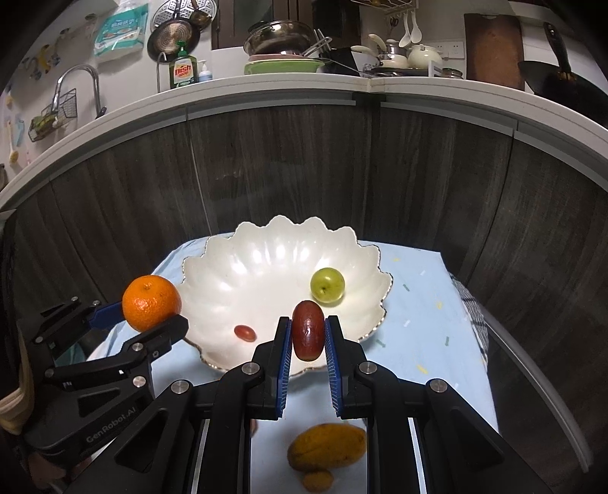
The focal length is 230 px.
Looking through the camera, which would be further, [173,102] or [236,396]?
[173,102]

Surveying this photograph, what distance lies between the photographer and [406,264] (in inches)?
15.51

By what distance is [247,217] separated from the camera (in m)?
0.56

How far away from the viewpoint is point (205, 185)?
1.551ft

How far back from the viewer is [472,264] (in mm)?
365

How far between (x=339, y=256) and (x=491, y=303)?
0.31 meters

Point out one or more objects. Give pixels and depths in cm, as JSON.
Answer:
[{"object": "green round fruit", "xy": [327, 285], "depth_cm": 30.3}, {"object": "small red fruit", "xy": [244, 333], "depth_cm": 27.5}, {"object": "yellow-orange fruit", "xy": [327, 446], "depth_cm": 15.5}, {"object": "red-brown oblong fruit", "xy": [309, 330], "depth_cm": 11.3}]

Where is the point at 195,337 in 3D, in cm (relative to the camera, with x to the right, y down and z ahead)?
(-12.6, 8.6, 23.4)

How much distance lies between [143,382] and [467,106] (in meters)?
0.51

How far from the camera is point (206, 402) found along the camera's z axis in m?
0.07

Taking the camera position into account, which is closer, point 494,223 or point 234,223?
point 494,223

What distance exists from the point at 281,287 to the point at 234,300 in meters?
0.07

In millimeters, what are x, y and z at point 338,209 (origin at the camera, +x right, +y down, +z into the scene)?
(90, -147, 652)

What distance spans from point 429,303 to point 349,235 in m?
0.17

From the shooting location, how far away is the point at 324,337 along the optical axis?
11.5cm

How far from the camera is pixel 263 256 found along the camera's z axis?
0.40 meters

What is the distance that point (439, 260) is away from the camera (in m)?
0.39

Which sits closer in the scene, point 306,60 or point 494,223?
point 494,223
